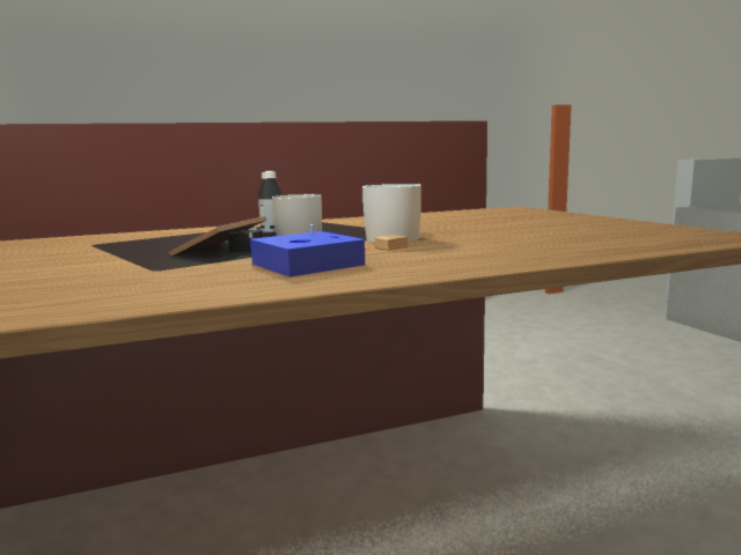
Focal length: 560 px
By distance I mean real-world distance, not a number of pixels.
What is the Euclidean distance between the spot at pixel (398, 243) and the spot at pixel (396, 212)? 82 millimetres
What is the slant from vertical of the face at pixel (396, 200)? 1°
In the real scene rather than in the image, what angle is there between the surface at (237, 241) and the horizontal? 90°
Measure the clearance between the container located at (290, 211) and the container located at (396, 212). 90 millimetres
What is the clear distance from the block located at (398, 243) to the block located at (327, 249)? 107 millimetres
